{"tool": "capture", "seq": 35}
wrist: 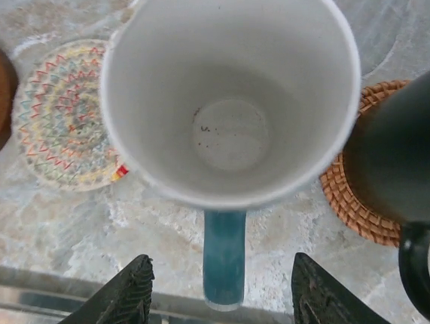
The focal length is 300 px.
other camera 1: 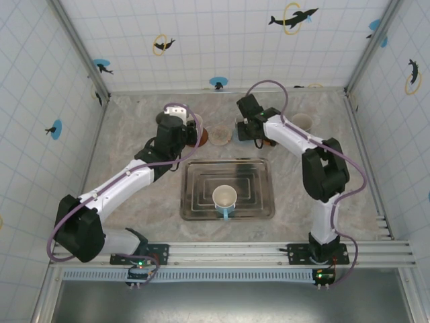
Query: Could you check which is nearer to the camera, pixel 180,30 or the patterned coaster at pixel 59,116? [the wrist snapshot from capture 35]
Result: pixel 180,30
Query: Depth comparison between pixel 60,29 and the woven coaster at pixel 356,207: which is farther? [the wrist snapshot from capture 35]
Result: pixel 60,29
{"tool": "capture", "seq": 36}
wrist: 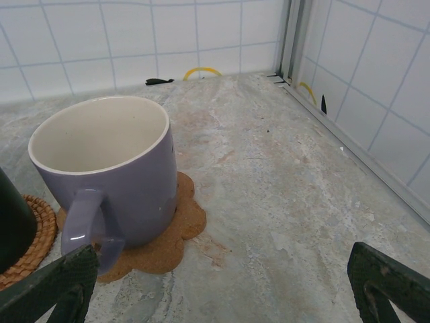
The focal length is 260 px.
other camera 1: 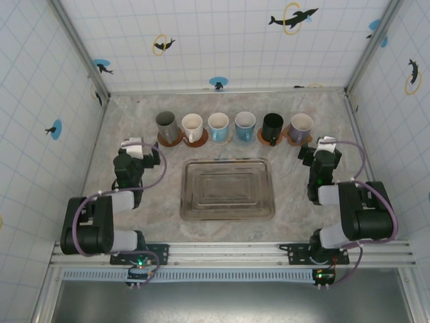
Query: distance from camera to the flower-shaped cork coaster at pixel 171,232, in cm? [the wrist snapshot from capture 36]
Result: 21.1cm
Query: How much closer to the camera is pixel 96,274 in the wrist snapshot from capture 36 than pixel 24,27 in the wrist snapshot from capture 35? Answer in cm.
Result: 12.3cm
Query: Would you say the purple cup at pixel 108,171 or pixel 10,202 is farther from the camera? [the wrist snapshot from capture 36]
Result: pixel 10,202
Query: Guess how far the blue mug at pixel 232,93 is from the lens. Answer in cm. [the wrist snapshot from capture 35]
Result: 18.5cm
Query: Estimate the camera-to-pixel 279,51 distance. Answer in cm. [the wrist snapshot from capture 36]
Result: 49.5cm
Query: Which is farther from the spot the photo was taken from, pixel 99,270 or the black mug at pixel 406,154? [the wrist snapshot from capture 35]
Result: pixel 99,270
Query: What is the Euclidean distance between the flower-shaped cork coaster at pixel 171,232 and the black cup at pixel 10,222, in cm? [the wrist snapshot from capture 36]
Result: 11.3cm
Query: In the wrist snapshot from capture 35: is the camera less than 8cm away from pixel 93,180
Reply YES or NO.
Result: NO
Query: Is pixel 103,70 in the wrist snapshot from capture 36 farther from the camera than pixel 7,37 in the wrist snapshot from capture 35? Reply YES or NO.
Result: YES
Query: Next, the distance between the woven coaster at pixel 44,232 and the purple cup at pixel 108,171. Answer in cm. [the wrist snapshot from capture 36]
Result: 12.1cm
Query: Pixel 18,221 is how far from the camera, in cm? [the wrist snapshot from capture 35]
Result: 20.6cm
